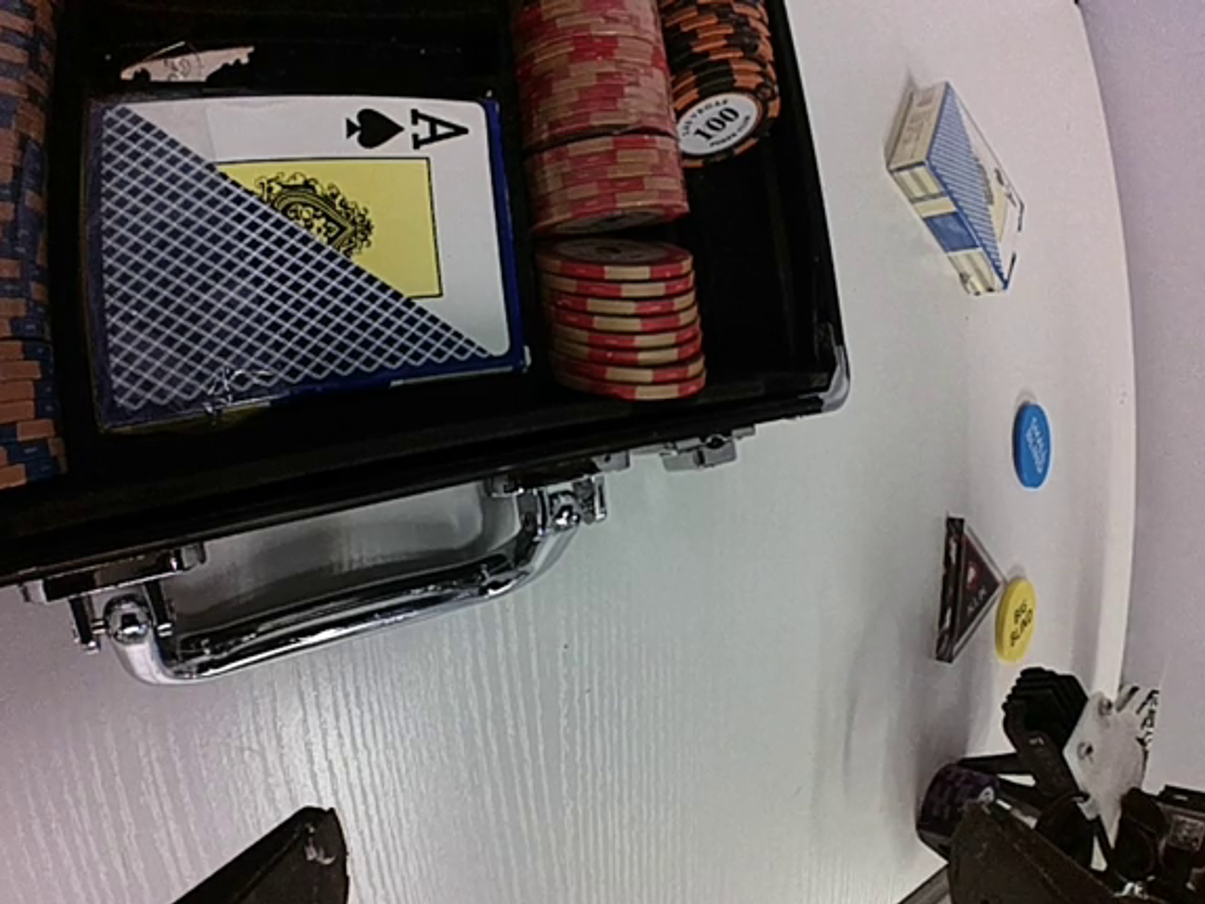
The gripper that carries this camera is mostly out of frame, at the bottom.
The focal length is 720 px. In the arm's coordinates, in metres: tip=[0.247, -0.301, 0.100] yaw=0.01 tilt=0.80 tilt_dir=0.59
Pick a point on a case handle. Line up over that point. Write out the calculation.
Case handle: at (164, 655)
Spot straight below the gripper: (397, 692)
Offset right in the picture ≈ -0.057 m
Offset up in the picture ≈ 0.020 m
Picture right, in the arm's axes = (cos(yaw), sin(yaw)) = (cos(0.01), sin(0.01)) = (1.000, 0.010)
Picture up, in the arm's axes = (-sin(yaw), cos(yaw)) = (-0.010, 1.000)
Move = offset right × picture right + offset up × picture up = -0.057 × (1.000, 0.010) + 0.020 × (-0.010, 1.000) = (-0.057, 0.019) m
Target = tip + move = (0.247, -0.301) + (-0.057, 0.019) = (0.190, -0.282) m
Distance to move = √((-0.057)² + 0.019²) = 0.060 m
Lined up already (within 0.02 m)? 0.060 ≥ 0.02, so no
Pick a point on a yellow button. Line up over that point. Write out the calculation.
Yellow button: at (1015, 634)
Spot straight below the gripper: (397, 692)
Offset right in the picture ≈ 0.346 m
Offset up in the picture ≈ -0.041 m, after correcting for the viewing angle (in raw pixels, the point is above the landing spot)
Picture right, in the arm's axes = (cos(yaw), sin(yaw)) = (cos(0.01), sin(0.01)) = (1.000, 0.010)
Picture up, in the arm's axes = (-sin(yaw), cos(yaw)) = (-0.010, 1.000)
Move = offset right × picture right + offset up × picture up = 0.346 × (1.000, 0.010) + (-0.041) × (-0.010, 1.000) = (0.346, -0.038) m
Target = tip + move = (0.247, -0.301) + (0.346, -0.038) = (0.593, -0.339) m
Distance to move = √(0.346² + (-0.038)²) = 0.348 m
Lined up already (within 0.02 m)? 0.348 ≥ 0.02, so no
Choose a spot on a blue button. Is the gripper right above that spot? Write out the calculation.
Blue button: at (1033, 449)
Spot straight below the gripper: (397, 692)
Offset right in the picture ≈ 0.364 m
Offset up in the picture ≈ 0.066 m
Picture right, in the arm's axes = (cos(yaw), sin(yaw)) = (cos(0.01), sin(0.01)) = (1.000, 0.010)
Picture up, in the arm's axes = (-sin(yaw), cos(yaw)) = (-0.010, 1.000)
Move = offset right × picture right + offset up × picture up = 0.364 × (1.000, 0.010) + 0.066 × (-0.010, 1.000) = (0.363, 0.070) m
Target = tip + move = (0.247, -0.301) + (0.363, 0.070) = (0.610, -0.231) m
Distance to move = √(0.363² + 0.070²) = 0.370 m
Lined up (within 0.02 m)? 0.370 ≥ 0.02, so no
